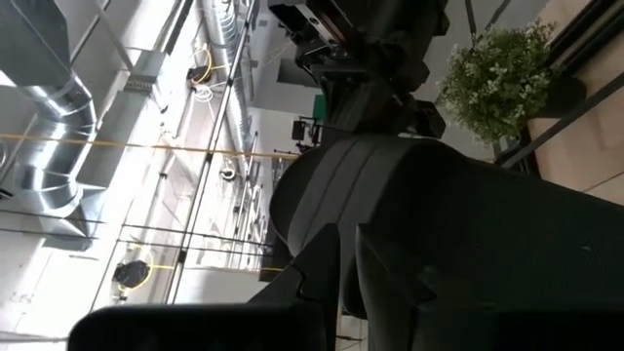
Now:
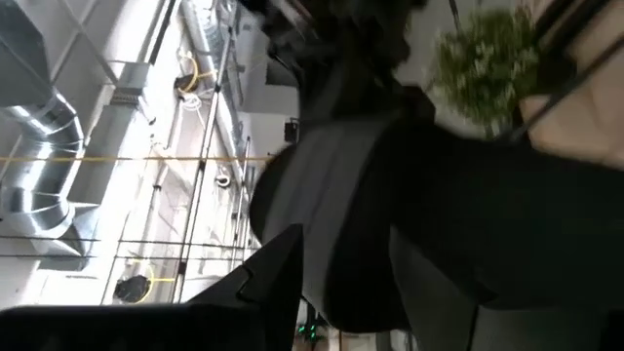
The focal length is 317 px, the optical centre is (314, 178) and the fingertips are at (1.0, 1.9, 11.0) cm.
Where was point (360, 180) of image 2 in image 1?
[382, 192]
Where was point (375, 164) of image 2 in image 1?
[396, 178]
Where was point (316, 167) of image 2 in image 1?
[340, 175]
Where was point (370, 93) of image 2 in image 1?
[388, 108]
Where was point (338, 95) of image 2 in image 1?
[362, 110]
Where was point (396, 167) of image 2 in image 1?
[414, 182]
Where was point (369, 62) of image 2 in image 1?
[391, 83]
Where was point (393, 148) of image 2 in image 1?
[413, 166]
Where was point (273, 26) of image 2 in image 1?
[302, 38]
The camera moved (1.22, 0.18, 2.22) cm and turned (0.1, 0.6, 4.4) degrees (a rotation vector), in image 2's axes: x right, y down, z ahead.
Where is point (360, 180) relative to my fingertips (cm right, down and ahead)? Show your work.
Same point in image 1: (382, 192)
Lens distortion: small
Corrected for the turn = (382, 192) rotated by (-0.1, -0.6, -4.4) degrees = (379, 187)
Parallax in x = 379 - 360 = 19 px
Pixels from centre = 379 - 314 = 65 px
Depth = (focal length * move right - pixels from centre * move ahead) / parallax = (317 * 1.22 - 65 * 2.22) / 19 = (386.74 - 144.3) / 19 = 242.44 / 19 = 12.8 cm
Right of the camera = (x - centre x) * depth / focal length = (360 - 314) * 12.8 / 317 = 1.9 cm
Down from the camera = (y - centre y) * depth / focal length = (180 - 178) * 12.8 / 317 = 0.1 cm
Offset = (right, down, depth) - fingertips = (1.9, 0.1, 12.8) - (1.0, 1.9, 11.0) = (0.9, -1.8, 1.8) cm
Would the fingertips close on that exact spot? no
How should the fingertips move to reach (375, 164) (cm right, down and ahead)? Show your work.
Same point in image 1: (396, 178)
Lens distortion: small
Corrected for the turn = (396, 178) rotated by (-0.1, -0.6, -4.4) degrees = (392, 172)
Parallax in x = 392 - 375 = 17 px
Pixels from centre = 392 - 314 = 78 px
Depth = (focal length * move right - pixels from centre * move ahead) / parallax = (317 * 1.22 - 78 * 2.22) / 17 = (386.74 - 173.16) / 17 = 213.58 / 17 = 12.6 cm
Right of the camera = (x - centre x) * depth / focal length = (375 - 314) * 12.6 / 317 = 2.4 cm
Down from the camera = (y - centre y) * depth / focal length = (164 - 178) * 12.6 / 317 = -0.6 cm
Offset = (right, down, depth) - fingertips = (2.4, -0.6, 12.6) - (1.0, 1.9, 11.0) = (1.4, -2.5, 1.6) cm
Would the fingertips close on that exact spot? no
